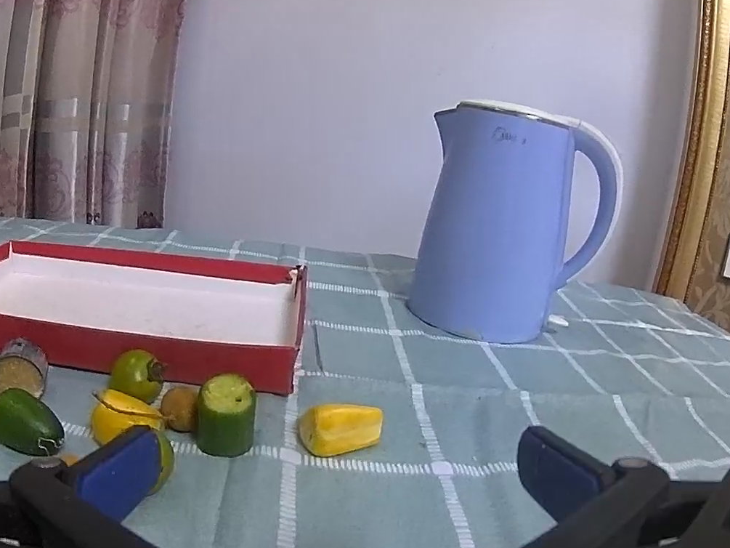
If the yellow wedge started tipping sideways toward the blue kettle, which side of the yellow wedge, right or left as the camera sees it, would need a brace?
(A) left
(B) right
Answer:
B
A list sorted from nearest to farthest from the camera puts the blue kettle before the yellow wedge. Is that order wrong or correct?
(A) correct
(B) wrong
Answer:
B
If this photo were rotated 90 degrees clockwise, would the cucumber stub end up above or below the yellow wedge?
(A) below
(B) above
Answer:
B
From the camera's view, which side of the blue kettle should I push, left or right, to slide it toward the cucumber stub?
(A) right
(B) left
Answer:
A
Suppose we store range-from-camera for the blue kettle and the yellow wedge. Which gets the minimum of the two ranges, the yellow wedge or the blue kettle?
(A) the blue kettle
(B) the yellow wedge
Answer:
B
